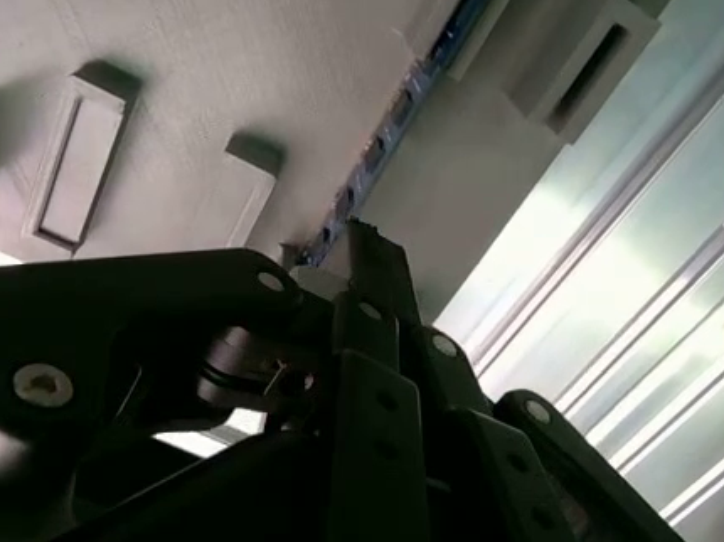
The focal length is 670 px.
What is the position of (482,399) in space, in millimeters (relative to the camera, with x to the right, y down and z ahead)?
(21, 23, 120)

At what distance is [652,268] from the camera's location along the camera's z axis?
0.773ft

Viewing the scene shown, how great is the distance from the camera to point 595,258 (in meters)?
0.23

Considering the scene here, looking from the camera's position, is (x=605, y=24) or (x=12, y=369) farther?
(x=605, y=24)

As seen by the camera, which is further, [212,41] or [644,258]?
[644,258]

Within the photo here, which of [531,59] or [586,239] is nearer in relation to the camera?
[531,59]

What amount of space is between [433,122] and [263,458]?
0.14 meters

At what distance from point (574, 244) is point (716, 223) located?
4.5 centimetres

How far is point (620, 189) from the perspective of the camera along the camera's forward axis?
221mm

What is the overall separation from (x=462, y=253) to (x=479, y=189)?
0.075 ft

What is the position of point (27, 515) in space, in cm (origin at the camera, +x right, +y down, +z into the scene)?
(-3.7, 2.7, 6.9)

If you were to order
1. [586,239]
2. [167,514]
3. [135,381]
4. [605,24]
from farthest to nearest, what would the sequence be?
[586,239]
[605,24]
[135,381]
[167,514]

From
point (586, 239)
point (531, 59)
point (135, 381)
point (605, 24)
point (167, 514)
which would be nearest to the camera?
point (167, 514)

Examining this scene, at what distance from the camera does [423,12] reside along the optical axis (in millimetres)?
183

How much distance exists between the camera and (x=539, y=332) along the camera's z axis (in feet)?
0.81

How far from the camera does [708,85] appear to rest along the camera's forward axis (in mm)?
206

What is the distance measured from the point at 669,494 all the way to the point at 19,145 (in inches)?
11.31

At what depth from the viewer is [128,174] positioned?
208 millimetres

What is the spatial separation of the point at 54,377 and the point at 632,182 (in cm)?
19.4

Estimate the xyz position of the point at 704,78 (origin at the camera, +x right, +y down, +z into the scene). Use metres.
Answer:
(0.100, -0.056, 0.205)

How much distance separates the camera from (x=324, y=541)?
6.8 cm

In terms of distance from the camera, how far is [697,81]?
8.09 inches

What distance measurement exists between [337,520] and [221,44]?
0.16 meters
